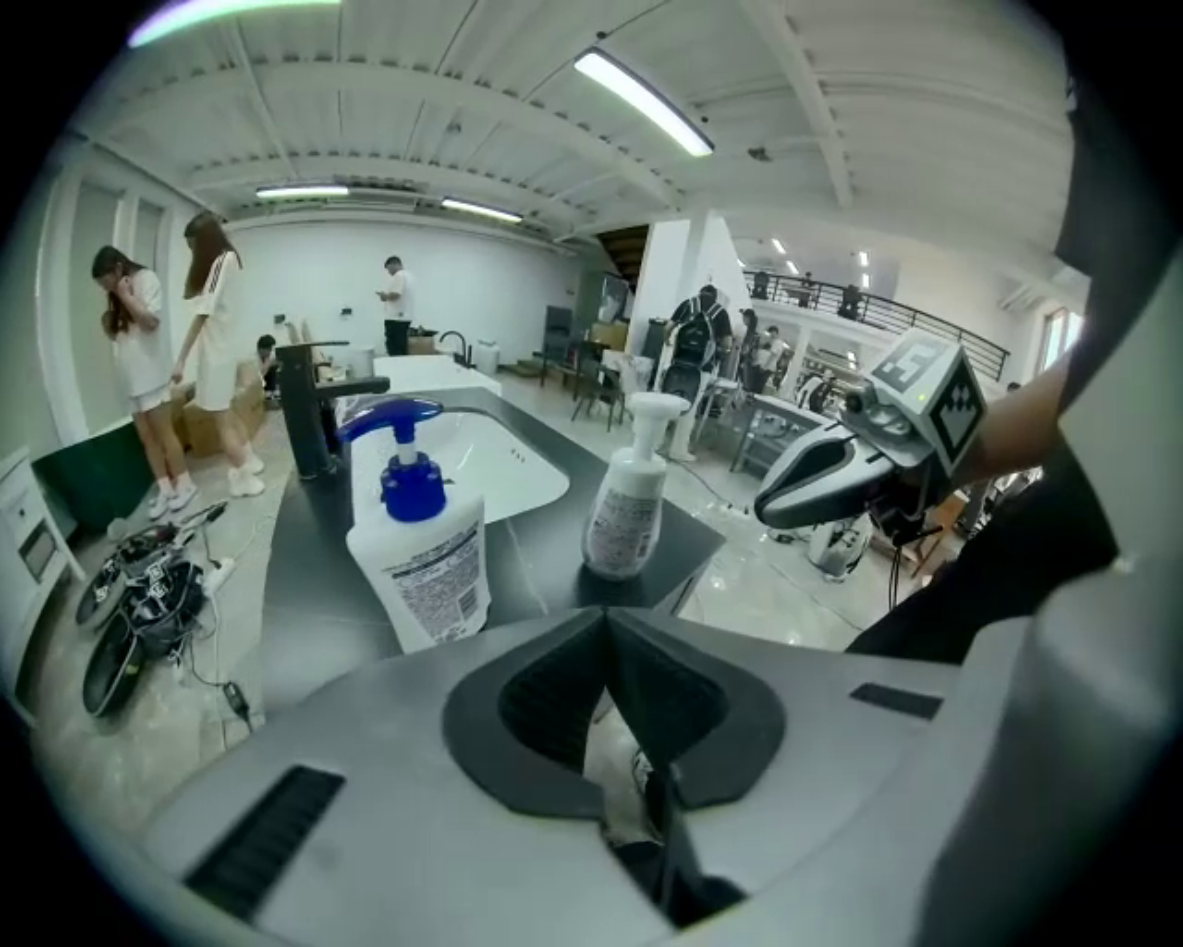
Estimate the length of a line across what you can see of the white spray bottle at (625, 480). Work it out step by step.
Actual size ≈ 5.1 cm
Endpoints: (604, 474), (662, 493)
Apparent size = √((662 - 604)² + (493 - 474)²) = 61 px
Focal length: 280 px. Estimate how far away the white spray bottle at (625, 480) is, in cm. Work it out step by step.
Distance = focal length × actual size / apparent size = 280 × 5.1 / 61 = 23.4 cm
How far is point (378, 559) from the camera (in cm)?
10.8
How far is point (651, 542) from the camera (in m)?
0.252
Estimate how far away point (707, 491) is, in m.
2.174
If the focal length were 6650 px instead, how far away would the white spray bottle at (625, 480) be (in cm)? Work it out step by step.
Distance = focal length × actual size / apparent size = 6650 × 5.1 / 61 = 556.0 cm
